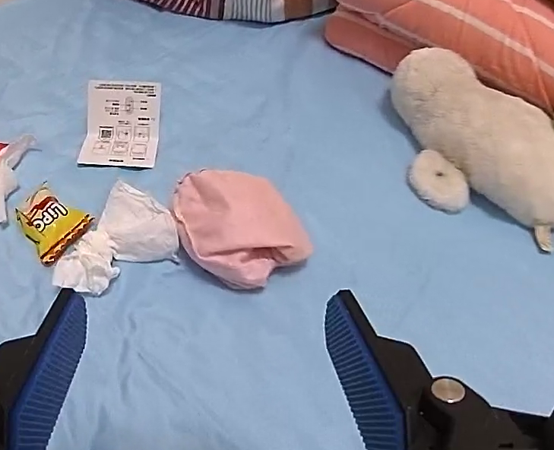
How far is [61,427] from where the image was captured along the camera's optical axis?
31.0cm

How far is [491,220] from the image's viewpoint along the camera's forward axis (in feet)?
1.635

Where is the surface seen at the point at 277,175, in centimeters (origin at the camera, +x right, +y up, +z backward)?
(0.0, 5.4, -51.0)

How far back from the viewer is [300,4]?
728mm

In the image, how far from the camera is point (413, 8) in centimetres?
55.2

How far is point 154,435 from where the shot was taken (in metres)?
0.320

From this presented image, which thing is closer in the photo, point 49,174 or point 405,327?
point 405,327

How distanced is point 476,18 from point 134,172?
1.510 ft

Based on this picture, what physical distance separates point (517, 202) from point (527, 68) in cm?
17.3

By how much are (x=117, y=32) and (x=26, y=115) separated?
246mm

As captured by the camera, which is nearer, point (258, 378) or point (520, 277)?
point (258, 378)

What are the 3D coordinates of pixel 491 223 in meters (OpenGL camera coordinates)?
(0.245, -0.002, -0.495)

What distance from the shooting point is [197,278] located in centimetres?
41.4

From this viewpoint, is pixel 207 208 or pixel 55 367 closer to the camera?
pixel 55 367

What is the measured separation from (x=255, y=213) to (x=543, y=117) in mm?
371

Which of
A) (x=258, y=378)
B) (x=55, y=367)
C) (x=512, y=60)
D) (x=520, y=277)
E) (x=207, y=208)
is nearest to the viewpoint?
(x=55, y=367)

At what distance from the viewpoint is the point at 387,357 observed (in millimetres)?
94

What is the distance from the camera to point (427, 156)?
1.701 ft

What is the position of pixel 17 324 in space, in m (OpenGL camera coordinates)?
(-0.222, -0.093, -0.358)

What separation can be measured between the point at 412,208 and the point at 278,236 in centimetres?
18.5

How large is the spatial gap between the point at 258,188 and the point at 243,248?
0.056 meters

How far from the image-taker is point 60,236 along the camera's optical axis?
1.344ft

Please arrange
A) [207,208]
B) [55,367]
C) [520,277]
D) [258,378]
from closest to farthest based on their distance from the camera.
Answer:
[55,367]
[258,378]
[207,208]
[520,277]
